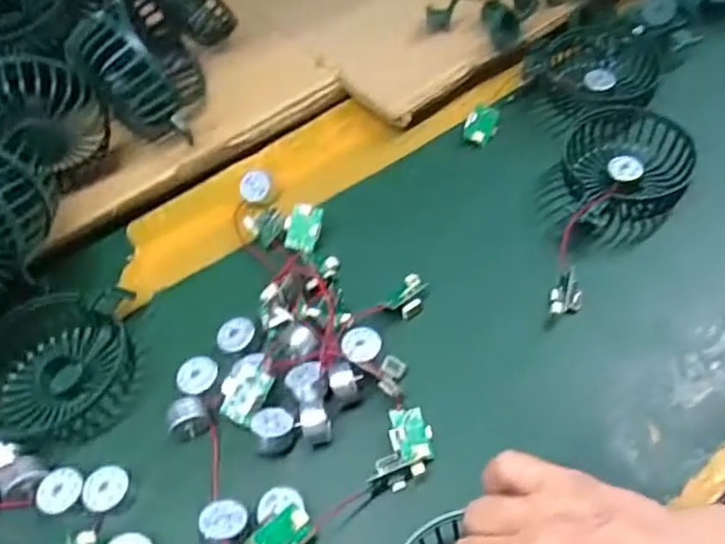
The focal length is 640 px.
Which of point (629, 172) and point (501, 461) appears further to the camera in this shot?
point (629, 172)

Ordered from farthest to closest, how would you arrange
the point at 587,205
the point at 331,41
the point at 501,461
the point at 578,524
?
the point at 331,41
the point at 587,205
the point at 501,461
the point at 578,524

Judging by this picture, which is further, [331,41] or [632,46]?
[331,41]

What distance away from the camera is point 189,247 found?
475 millimetres

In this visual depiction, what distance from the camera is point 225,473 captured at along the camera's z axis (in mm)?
358

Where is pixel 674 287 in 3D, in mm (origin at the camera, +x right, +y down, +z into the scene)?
(368, 18, 725)

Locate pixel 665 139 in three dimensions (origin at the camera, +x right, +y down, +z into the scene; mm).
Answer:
(219, -96, 445)

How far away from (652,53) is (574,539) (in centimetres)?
42.4

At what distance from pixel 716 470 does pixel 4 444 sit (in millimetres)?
384

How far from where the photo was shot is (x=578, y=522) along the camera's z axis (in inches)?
9.23

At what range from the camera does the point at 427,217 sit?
472 mm

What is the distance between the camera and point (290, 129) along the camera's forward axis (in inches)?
20.53

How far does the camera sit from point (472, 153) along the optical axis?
19.07 inches

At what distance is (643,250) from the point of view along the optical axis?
0.75 meters

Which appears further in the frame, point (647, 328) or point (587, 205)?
point (647, 328)

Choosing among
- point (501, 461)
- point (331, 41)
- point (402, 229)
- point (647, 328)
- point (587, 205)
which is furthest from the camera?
point (647, 328)

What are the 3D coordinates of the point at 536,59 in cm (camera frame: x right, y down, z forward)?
(14.3, -17.4, 51.3)

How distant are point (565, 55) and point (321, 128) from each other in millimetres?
214

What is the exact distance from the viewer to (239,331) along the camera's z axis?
15.69 inches

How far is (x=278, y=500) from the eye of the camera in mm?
330

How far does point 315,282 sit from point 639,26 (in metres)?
0.38

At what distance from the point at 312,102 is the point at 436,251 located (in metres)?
0.16

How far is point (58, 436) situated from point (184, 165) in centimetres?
20.4
